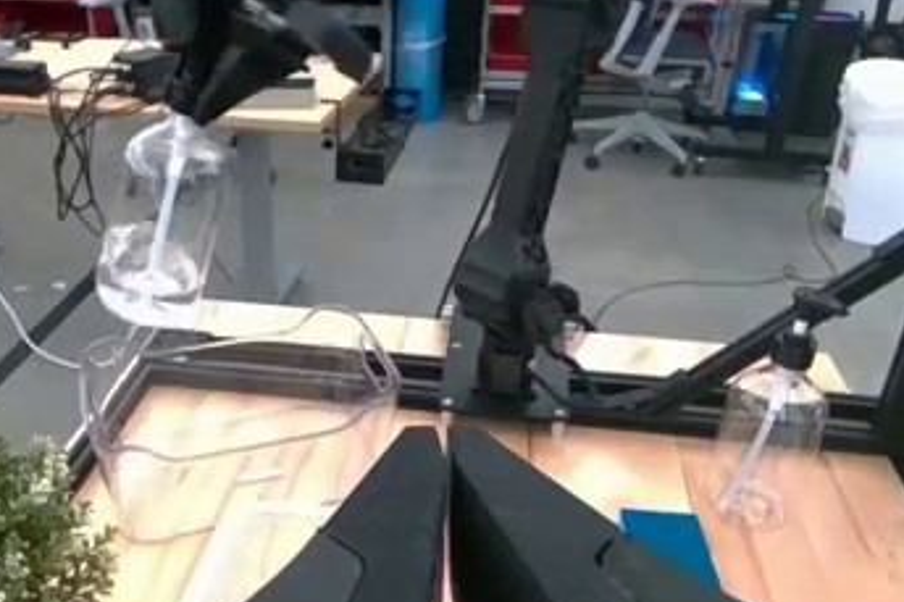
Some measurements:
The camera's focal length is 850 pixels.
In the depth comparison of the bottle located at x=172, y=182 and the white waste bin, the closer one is the bottle.
